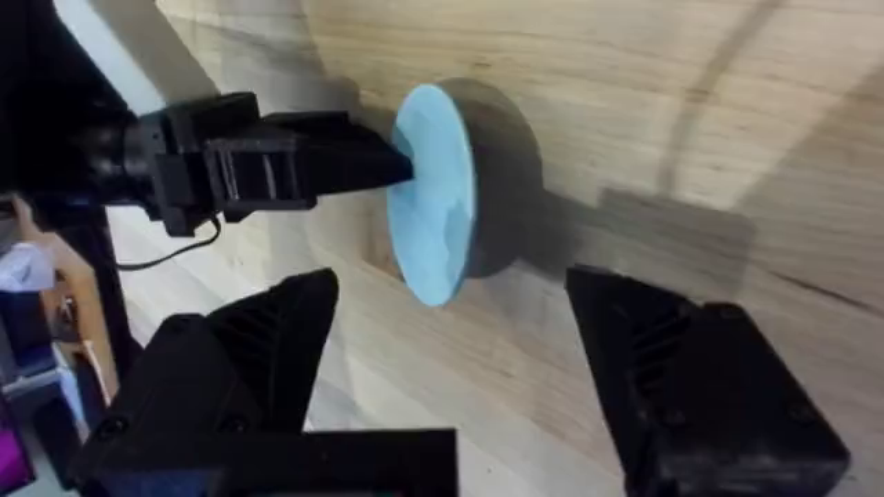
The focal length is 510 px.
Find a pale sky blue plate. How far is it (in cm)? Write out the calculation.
Pixel: (431, 202)
Edges: (431, 86), (431, 305)
Size in the image = 305 - 86 = 219 px
True size ≈ 11.3 cm
Depth = focal length · true size / size in the image = 510 · 11.3 / 219 = 26.3 cm
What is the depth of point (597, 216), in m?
0.236
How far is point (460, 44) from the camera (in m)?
0.260
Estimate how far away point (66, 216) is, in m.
0.310
